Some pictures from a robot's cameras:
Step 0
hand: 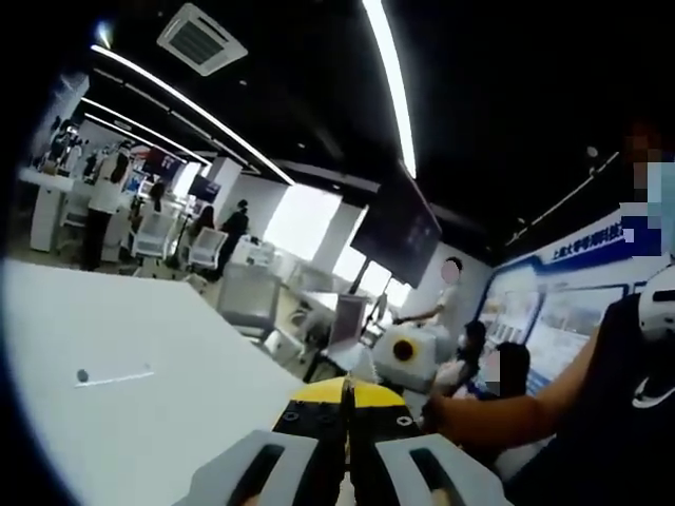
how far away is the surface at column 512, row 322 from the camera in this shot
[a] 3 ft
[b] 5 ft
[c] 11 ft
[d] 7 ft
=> d
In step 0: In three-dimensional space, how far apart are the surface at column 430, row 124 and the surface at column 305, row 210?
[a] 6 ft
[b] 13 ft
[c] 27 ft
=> b
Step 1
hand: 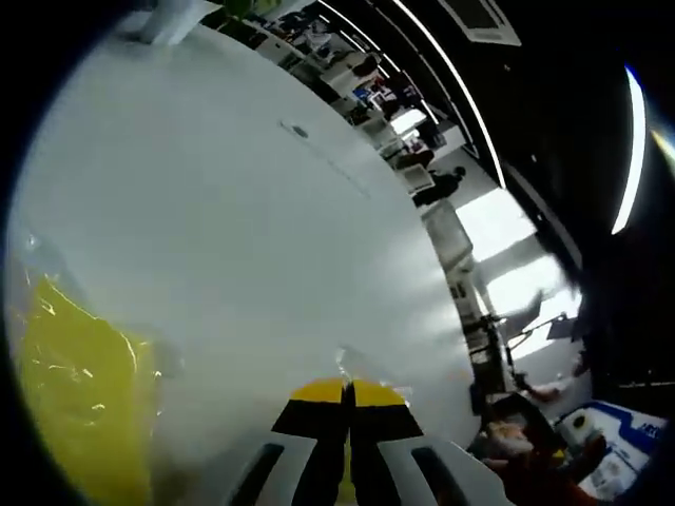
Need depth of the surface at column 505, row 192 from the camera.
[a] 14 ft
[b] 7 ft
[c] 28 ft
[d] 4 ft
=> a
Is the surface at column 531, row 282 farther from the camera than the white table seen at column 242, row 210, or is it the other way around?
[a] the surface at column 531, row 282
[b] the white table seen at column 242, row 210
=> a
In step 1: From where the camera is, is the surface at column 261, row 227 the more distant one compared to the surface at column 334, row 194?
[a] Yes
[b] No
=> b
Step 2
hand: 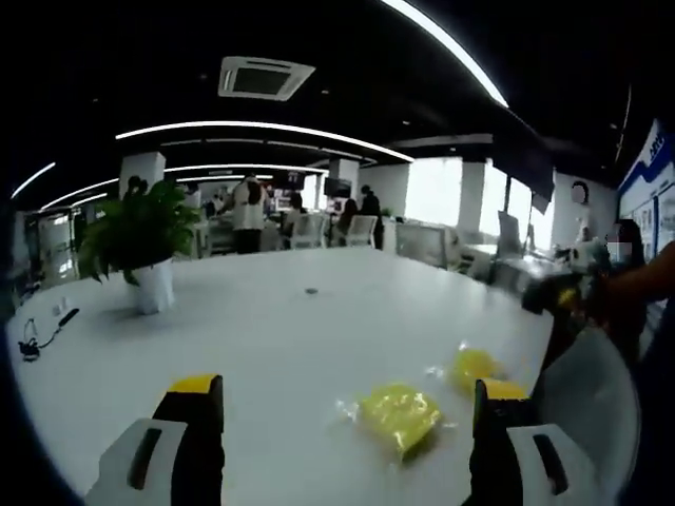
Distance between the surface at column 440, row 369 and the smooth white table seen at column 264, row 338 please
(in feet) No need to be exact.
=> 1 ft
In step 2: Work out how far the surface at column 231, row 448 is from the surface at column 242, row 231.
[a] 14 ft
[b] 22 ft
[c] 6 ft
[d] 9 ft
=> d
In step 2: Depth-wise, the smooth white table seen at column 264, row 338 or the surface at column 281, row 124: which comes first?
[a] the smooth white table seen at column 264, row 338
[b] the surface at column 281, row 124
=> a
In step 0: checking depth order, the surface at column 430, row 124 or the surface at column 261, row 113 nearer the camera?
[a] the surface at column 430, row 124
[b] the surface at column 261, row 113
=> a
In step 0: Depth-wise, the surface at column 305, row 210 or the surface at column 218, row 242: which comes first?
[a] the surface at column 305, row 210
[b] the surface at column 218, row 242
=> b
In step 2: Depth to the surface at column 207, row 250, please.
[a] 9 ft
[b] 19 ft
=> a
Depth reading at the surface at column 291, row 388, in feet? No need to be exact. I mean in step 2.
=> 1 ft
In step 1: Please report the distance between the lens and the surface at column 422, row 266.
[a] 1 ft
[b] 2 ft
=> b
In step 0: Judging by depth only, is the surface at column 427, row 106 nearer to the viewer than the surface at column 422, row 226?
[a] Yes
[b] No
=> b
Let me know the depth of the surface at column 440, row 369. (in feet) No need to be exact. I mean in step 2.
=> 1 ft
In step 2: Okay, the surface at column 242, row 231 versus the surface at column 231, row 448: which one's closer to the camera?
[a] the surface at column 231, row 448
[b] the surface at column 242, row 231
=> a
